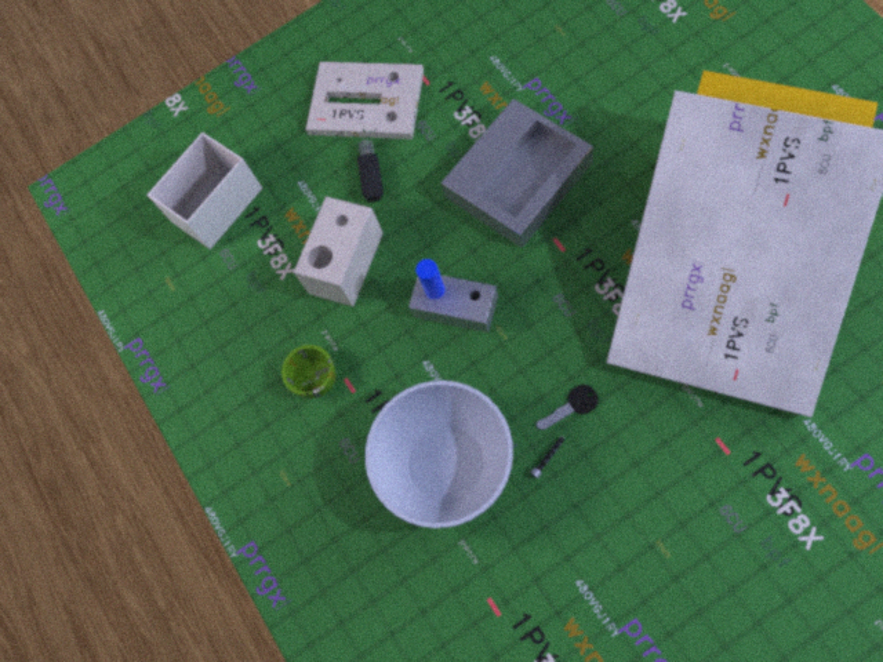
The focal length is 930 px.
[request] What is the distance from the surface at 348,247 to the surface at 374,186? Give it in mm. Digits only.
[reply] 77
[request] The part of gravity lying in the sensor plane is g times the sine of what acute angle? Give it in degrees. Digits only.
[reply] 22
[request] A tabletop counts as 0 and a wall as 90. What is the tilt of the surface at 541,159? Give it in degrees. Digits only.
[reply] 0
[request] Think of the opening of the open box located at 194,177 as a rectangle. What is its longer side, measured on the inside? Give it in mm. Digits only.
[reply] 67
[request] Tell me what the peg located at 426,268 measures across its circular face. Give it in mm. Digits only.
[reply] 16
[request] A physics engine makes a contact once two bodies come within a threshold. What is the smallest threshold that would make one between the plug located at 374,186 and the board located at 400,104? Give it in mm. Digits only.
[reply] 9
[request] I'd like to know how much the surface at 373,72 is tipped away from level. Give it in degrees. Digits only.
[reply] 0
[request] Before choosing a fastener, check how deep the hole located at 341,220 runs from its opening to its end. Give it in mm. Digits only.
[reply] 8
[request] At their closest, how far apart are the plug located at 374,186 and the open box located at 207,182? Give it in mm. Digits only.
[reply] 88
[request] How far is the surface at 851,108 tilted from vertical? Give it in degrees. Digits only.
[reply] 90
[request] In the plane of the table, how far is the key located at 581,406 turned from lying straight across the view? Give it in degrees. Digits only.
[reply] 30
